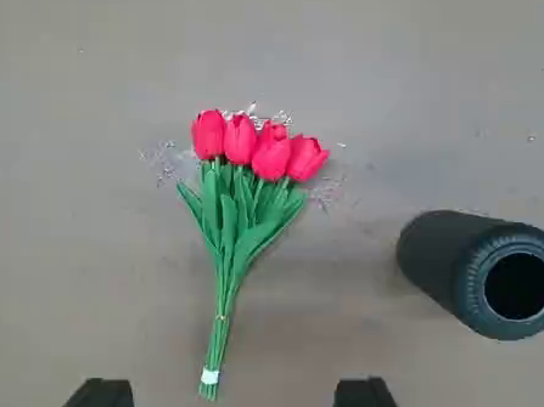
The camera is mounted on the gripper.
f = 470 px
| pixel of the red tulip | <241, 214> |
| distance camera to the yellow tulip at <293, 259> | yellow tulip not found |
